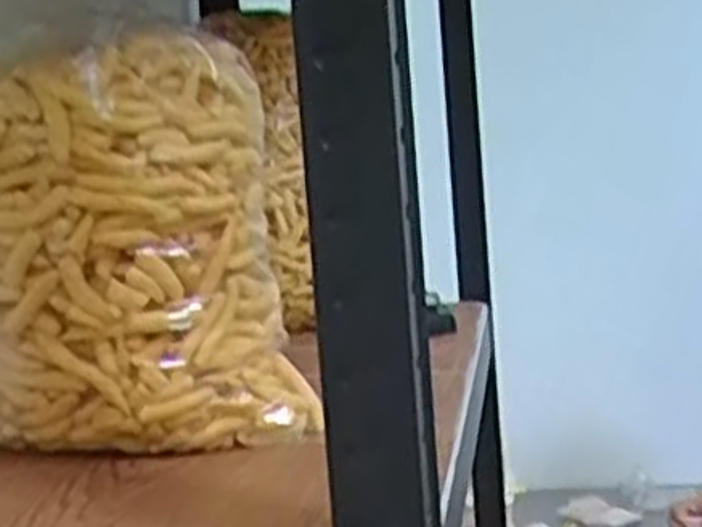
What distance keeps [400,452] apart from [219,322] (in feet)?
0.759

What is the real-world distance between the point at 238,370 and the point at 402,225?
243 millimetres

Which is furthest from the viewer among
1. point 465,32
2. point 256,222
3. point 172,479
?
point 465,32

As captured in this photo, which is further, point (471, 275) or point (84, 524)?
point (471, 275)

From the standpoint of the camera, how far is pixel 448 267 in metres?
1.175

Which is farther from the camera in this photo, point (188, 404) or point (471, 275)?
point (471, 275)

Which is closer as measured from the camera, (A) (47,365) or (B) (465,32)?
(A) (47,365)

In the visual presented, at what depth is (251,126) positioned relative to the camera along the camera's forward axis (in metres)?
0.658

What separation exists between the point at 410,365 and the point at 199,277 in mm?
228

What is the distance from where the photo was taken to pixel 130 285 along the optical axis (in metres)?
0.616

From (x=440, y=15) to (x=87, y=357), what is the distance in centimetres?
60.8

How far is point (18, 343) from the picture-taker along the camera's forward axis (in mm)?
631

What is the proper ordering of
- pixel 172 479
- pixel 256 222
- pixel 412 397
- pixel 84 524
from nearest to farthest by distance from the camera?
pixel 412 397, pixel 84 524, pixel 172 479, pixel 256 222

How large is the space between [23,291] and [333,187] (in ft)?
0.860

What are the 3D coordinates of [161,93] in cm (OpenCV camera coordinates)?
(-10.4, -9.3, 63.8)

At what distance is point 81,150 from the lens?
0.604 metres

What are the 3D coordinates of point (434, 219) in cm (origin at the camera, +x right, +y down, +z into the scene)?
(8.5, -4.5, 116.7)

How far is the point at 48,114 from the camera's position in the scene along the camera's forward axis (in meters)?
0.598

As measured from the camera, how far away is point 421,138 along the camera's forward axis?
1.156 m

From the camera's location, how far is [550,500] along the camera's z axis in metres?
1.972

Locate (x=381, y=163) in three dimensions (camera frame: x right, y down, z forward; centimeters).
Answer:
(1.1, -3.7, 42.1)

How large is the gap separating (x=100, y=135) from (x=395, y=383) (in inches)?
10.05

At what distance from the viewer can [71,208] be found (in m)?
0.606
